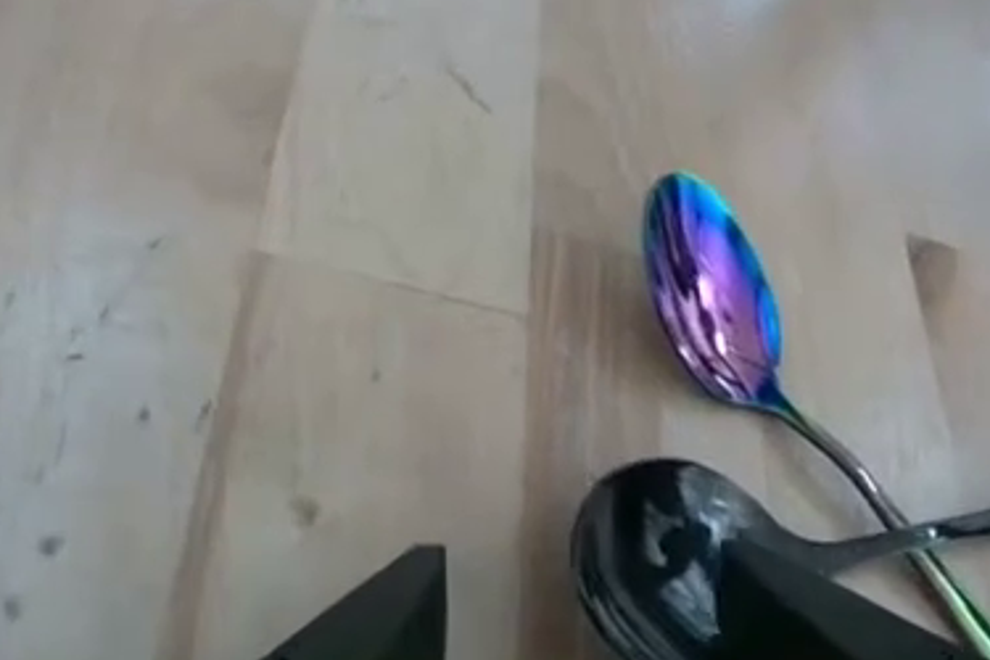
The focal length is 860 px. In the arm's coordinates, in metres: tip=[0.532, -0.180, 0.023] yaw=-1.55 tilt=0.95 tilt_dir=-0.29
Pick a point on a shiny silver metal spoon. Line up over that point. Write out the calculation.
Shiny silver metal spoon: at (674, 579)
Going straight down, the gripper lands at: (518, 611)
Offset right in the image ≈ 0.014 m
Offset up in the image ≈ 0.000 m
Image right, in the arm's axes = (cos(yaw), sin(yaw)) = (cos(-1.55), sin(-1.55)) = (0.021, -1.000)
Image up, in the arm's axes = (-sin(yaw), cos(yaw)) = (1.000, 0.021)
Move = offset right × image right + offset up × image up = 0.014 × (0.021, -1.000) + 0.000 × (1.000, 0.021) = (0.000, -0.014) m
Target = tip + move = (0.532, -0.180) + (0.000, -0.014) = (0.532, -0.194) m
Distance to move = √(0.000² + (-0.014)²) = 0.014 m
Already lined up (within 0.02 m)? 0.014 < 0.02, so yes
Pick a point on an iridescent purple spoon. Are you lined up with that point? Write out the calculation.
Iridescent purple spoon: at (714, 294)
Going straight down, the gripper lands at: (518, 611)
Offset right in the image ≈ 0.030 m
Offset up in the image ≈ 0.054 m
Image right, in the arm's axes = (cos(yaw), sin(yaw)) = (cos(-1.55), sin(-1.55)) = (0.021, -1.000)
Image up, in the arm's axes = (-sin(yaw), cos(yaw)) = (1.000, 0.021)
Move = offset right × image right + offset up × image up = 0.030 × (0.021, -1.000) + 0.054 × (1.000, 0.021) = (0.055, -0.029) m
Target = tip + move = (0.532, -0.180) + (0.055, -0.029) = (0.587, -0.209) m
Distance to move = √(0.055² + (-0.029)²) = 0.062 m
Lined up (within 0.02 m)? 0.062 ≥ 0.02, so no
